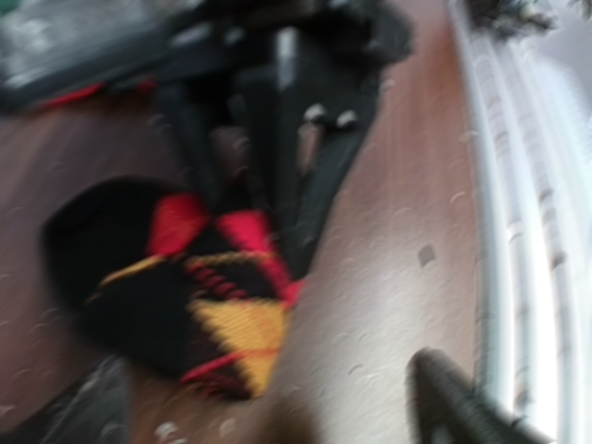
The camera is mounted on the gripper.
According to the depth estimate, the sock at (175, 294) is 114mm from the camera.
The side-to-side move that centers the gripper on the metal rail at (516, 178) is 161mm right.
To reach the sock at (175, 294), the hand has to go left.
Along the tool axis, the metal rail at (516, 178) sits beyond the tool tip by 138mm.
